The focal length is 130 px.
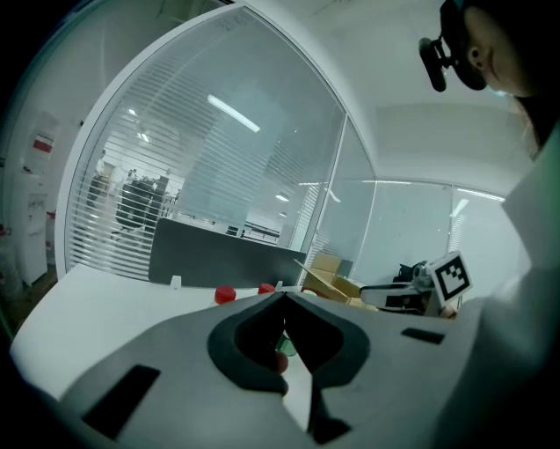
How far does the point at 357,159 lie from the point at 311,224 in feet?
3.281

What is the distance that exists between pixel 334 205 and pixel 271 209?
62.2 cm

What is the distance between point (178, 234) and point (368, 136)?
2.002 meters

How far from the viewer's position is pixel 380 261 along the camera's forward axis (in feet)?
5.147

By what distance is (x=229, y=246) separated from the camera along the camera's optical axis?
0.522 meters

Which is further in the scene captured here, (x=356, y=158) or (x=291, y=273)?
(x=356, y=158)

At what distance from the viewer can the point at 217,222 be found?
0.552 metres

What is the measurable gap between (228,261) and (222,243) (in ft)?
0.286

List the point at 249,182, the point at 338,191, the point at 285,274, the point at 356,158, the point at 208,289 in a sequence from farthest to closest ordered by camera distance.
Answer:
the point at 356,158 → the point at 338,191 → the point at 285,274 → the point at 249,182 → the point at 208,289

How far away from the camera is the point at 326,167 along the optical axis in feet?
3.096

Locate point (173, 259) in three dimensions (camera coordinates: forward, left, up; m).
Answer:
(0.390, 0.377, -0.123)

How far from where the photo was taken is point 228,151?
1.682 ft

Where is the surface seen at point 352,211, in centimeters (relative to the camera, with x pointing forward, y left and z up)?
(133.8, -78.8, 14.0)

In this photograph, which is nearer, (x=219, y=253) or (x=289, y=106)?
(x=219, y=253)

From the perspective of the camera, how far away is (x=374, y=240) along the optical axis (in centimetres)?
169.4

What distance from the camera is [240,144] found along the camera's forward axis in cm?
53.5

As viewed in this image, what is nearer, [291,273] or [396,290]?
[396,290]

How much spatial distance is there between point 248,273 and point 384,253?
189.6cm

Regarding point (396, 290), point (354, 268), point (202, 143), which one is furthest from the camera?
point (354, 268)

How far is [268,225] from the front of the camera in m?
0.729

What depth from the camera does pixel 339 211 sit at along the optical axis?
3.756ft

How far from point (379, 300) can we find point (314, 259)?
47.1cm

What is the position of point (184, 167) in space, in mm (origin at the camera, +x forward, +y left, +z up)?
(420, 366, 216)
